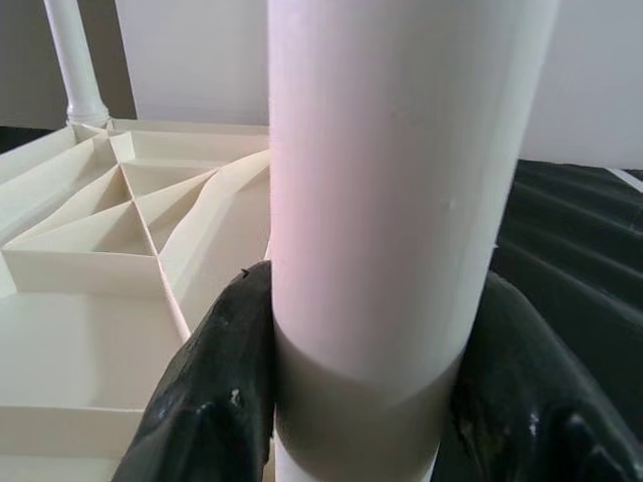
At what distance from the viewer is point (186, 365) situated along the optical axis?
0.06 metres

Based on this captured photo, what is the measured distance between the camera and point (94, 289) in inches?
9.91

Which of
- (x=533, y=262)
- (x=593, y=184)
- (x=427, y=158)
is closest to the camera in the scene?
(x=427, y=158)

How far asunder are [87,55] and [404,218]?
559 mm

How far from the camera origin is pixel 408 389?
6.2 centimetres

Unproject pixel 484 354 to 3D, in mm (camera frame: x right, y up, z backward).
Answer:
(26, -19, -63)

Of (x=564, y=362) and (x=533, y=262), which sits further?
(x=533, y=262)

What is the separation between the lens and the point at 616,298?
0.30 meters

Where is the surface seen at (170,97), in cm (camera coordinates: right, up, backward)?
(-20.6, 18.4, -56.2)

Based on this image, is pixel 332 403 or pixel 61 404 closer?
pixel 332 403

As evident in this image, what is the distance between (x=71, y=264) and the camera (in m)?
0.26

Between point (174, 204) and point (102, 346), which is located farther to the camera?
point (174, 204)

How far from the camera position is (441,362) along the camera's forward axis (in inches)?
2.45

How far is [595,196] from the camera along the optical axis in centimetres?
47.2

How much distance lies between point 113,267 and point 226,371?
22.4cm

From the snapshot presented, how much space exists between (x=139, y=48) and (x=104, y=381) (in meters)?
0.49

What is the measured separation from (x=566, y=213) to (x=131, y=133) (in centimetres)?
48.9

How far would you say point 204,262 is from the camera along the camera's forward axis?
28.2 cm

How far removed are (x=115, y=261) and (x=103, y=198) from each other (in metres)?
0.13

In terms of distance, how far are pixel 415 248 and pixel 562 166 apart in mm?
578

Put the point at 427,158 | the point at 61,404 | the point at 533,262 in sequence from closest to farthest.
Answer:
1. the point at 427,158
2. the point at 61,404
3. the point at 533,262

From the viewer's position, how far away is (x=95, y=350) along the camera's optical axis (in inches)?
8.35

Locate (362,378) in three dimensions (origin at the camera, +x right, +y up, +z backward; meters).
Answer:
(0.006, -0.022, -0.061)
